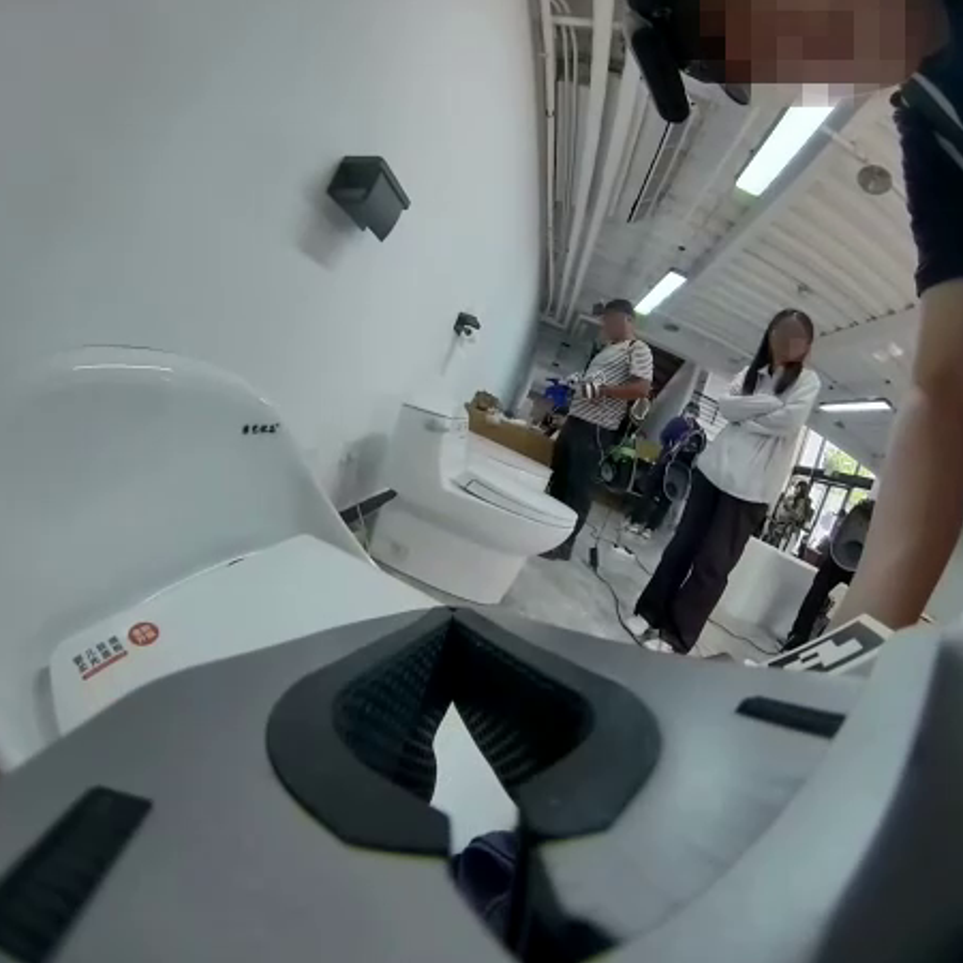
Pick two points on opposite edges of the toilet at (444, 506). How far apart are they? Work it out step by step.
Actual span ~ 66.2 cm
Endpoints: (387, 454), (516, 573)
Span in the image = sqrt((516 - 387)**2 + (573 - 454)**2) = 176 px
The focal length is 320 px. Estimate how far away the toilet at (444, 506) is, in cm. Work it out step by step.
Distance = focal length * actual span / span in the image = 320 * 66.2 / 176 = 120.4 cm
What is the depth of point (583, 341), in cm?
446.8
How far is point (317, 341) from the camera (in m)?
0.781
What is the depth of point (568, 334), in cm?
451.2
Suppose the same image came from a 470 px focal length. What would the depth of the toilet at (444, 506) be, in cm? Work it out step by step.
Distance = focal length * actual span / span in the image = 470 * 66.2 / 176 = 176.8 cm
